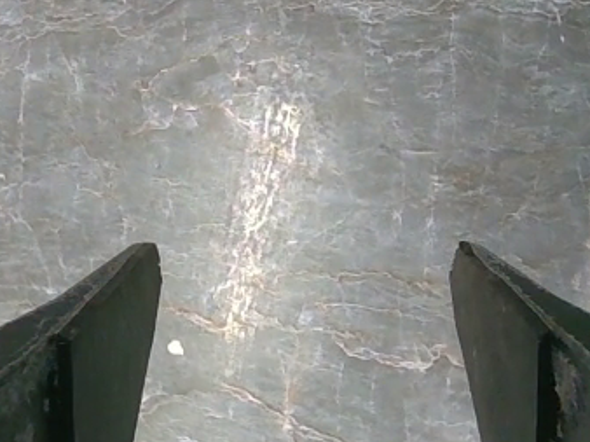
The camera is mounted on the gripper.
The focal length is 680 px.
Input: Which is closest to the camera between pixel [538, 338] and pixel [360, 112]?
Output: pixel [538, 338]
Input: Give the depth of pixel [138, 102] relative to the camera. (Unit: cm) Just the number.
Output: 28.2
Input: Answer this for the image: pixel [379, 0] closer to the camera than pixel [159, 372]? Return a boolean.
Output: true
